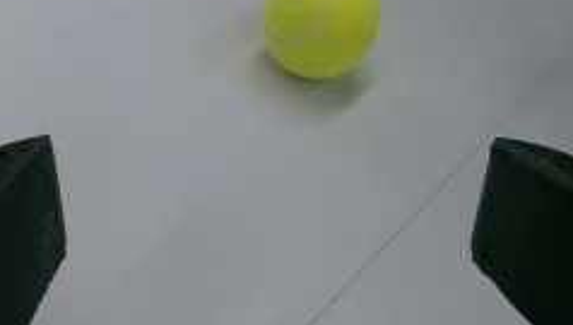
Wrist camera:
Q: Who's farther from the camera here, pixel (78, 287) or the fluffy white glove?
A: fluffy white glove not visible
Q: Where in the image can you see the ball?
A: (321, 18)
